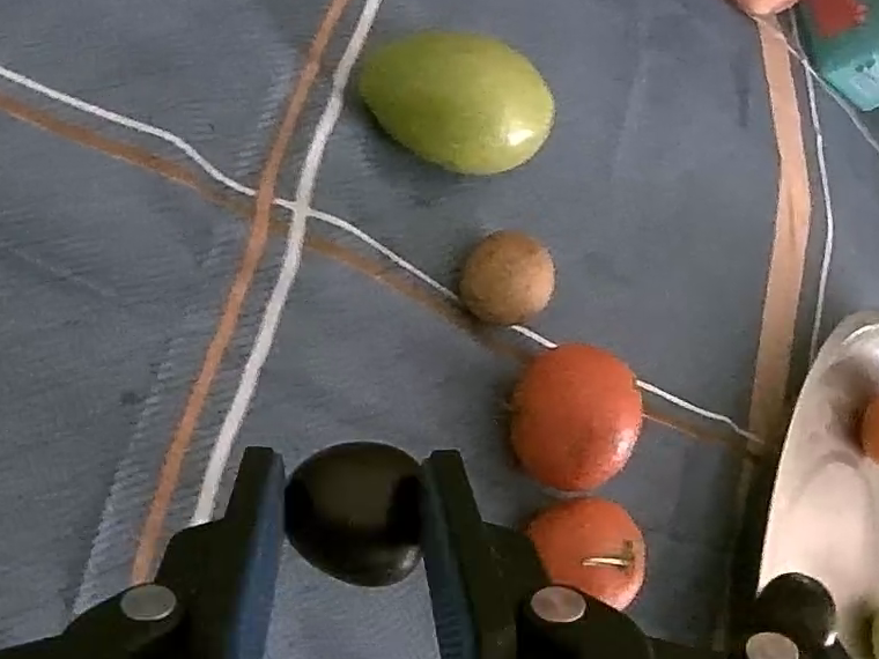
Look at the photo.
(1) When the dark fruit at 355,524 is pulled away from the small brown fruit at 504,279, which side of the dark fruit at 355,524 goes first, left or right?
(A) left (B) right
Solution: (A)
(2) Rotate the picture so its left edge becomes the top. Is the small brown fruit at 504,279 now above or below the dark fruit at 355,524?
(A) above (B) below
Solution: (B)
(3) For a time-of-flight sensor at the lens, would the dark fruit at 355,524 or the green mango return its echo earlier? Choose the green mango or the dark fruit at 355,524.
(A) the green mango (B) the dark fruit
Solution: (B)
